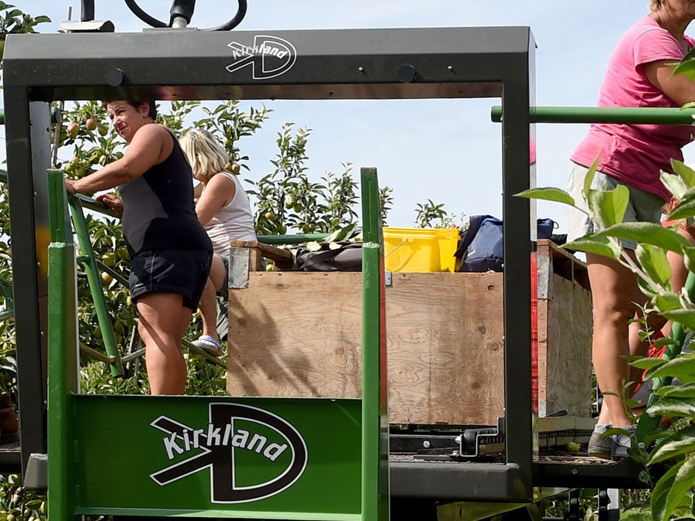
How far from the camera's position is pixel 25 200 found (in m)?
4.01

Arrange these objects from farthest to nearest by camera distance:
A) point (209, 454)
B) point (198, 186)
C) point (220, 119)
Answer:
point (220, 119) → point (198, 186) → point (209, 454)

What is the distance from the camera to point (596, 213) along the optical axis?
199cm

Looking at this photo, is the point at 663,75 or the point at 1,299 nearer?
the point at 663,75

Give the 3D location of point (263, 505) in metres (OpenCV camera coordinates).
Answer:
(-0.23, 0.66, 3.70)

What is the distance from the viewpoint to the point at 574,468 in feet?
13.1

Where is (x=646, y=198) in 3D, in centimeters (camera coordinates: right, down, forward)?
(94, -19, 436)

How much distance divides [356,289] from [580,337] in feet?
3.92

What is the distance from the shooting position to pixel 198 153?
225 inches

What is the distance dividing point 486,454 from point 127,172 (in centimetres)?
141

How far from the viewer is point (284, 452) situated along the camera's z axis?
3.68m

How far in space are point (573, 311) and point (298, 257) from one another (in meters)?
1.24

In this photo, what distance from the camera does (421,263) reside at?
5011 mm

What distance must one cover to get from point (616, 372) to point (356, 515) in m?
1.03

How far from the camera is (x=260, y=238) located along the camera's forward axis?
21.9ft

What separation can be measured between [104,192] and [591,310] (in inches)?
78.9

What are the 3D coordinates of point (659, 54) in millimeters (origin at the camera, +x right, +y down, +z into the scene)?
(948, -625, 4233)

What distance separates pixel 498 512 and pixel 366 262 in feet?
5.22

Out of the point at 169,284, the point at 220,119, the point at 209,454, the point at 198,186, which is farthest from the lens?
the point at 220,119

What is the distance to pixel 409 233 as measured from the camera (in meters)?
4.97

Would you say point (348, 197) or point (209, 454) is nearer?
point (209, 454)

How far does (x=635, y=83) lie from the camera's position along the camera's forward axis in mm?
4307

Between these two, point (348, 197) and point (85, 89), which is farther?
point (348, 197)
